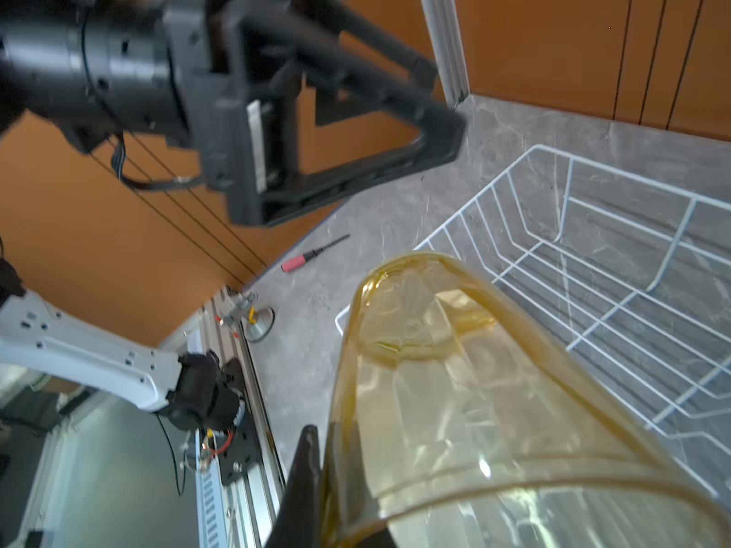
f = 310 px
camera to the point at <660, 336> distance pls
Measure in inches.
13.4in
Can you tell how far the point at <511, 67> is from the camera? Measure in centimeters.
62.2cm
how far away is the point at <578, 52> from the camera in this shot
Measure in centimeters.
51.5cm
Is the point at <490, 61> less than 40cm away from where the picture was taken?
no
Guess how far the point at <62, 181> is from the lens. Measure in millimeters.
474mm
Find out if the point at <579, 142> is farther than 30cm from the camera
yes
